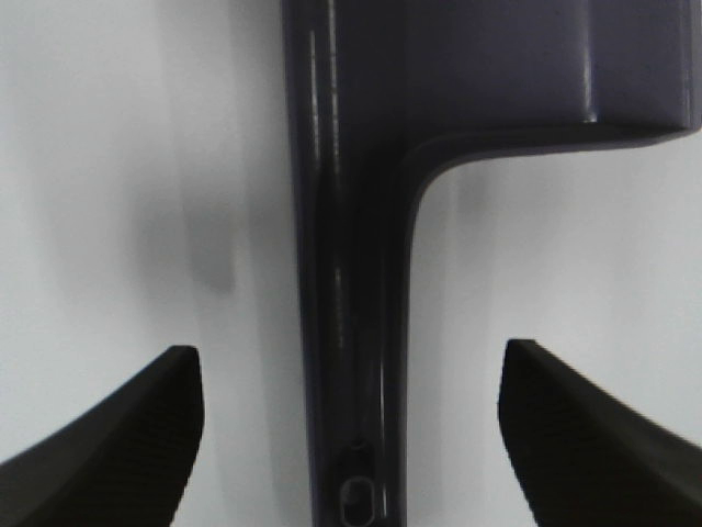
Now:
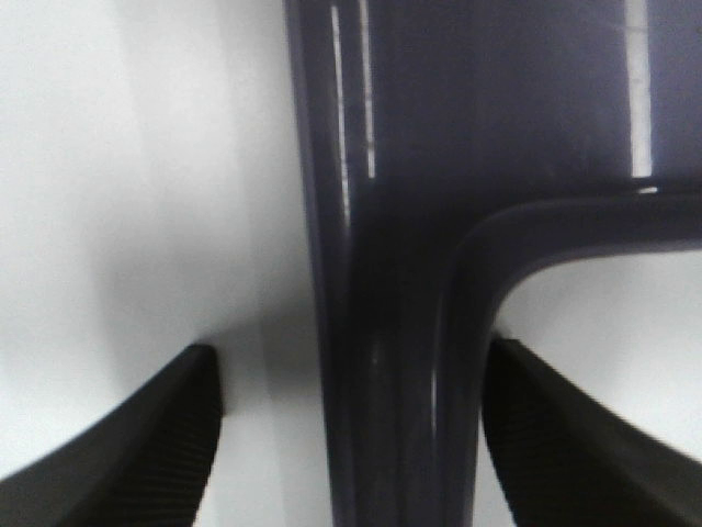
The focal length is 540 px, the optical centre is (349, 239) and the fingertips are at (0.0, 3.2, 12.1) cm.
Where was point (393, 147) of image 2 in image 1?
[349, 92]
